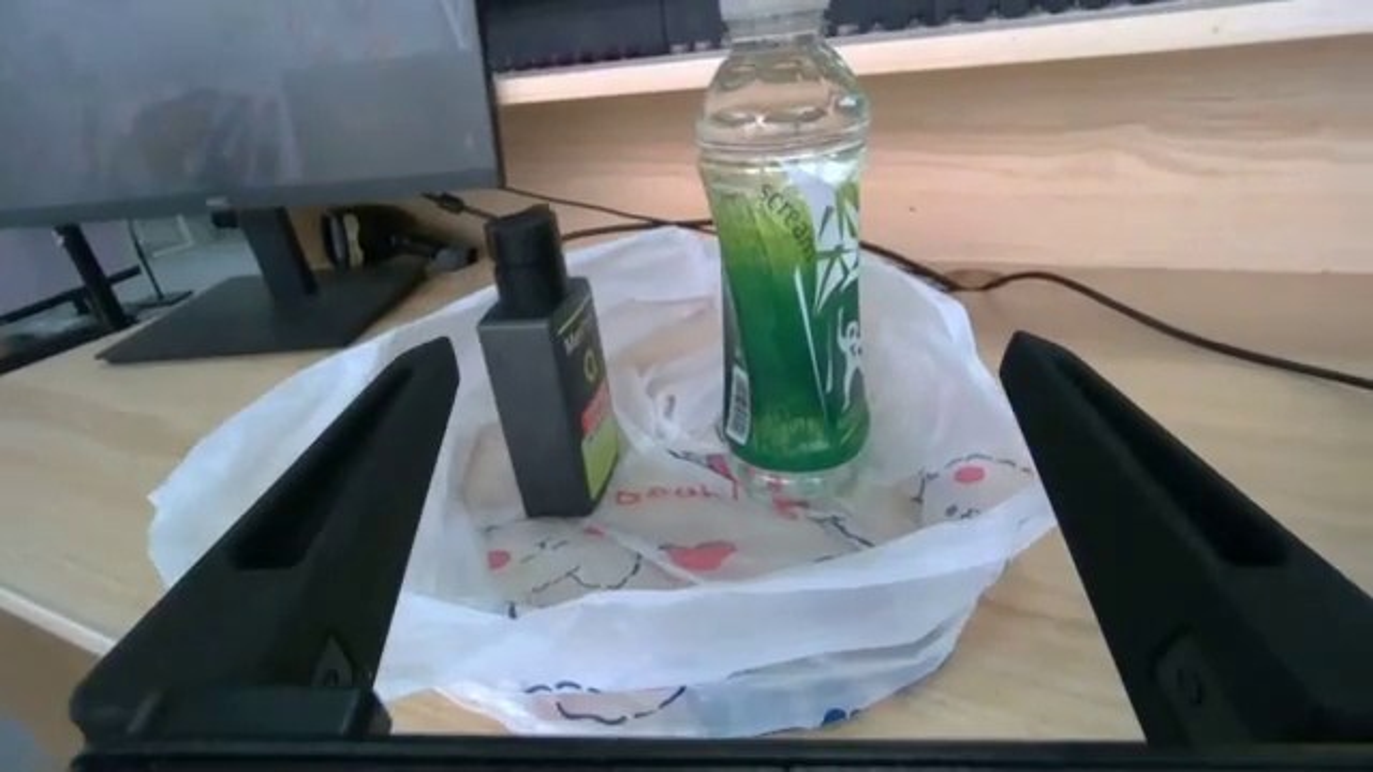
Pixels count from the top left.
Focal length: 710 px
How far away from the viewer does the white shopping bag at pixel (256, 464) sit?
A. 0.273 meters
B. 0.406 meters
A.
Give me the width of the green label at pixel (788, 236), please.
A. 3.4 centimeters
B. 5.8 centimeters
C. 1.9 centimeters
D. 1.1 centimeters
B.
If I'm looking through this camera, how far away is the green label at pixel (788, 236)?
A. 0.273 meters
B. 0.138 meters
A.
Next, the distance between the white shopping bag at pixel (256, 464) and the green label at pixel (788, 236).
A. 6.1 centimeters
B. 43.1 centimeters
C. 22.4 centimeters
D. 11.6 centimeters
C.
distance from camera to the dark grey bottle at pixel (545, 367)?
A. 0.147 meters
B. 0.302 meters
B.
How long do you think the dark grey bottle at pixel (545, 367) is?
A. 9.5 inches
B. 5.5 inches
B.
